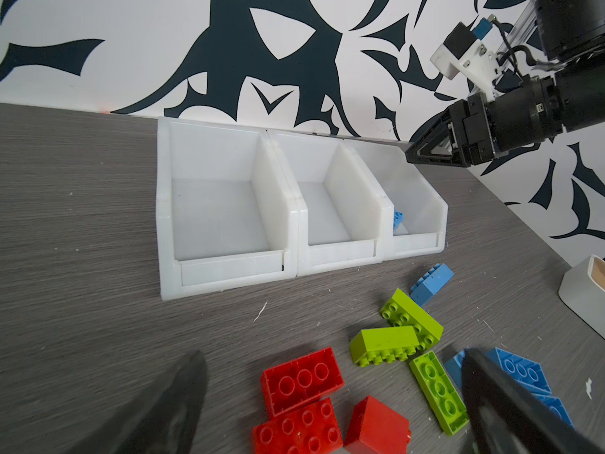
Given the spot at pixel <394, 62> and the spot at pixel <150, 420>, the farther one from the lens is the spot at pixel <394, 62>.
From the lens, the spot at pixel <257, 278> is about 264 millimetres away.
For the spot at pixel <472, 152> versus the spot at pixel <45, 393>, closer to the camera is the spot at pixel <45, 393>.
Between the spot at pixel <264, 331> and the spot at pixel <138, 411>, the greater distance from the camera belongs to the spot at pixel <264, 331>.
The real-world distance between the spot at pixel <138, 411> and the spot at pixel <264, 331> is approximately 200 millimetres.
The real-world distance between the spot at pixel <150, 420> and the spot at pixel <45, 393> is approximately 193 millimetres.
